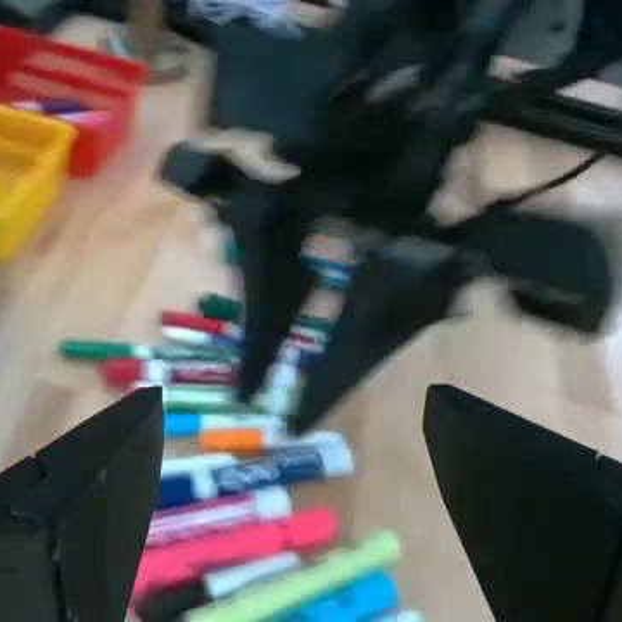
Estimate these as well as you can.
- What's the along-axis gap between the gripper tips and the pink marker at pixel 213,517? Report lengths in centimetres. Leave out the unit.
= 14.3
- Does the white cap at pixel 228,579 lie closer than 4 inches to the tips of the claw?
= No
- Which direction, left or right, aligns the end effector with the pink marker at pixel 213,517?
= left
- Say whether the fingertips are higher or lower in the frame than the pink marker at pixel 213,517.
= Higher
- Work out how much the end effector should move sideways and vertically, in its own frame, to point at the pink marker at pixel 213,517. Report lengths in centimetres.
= 2.9 to the left and 14.4 down
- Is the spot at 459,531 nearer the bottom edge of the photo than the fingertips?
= Yes
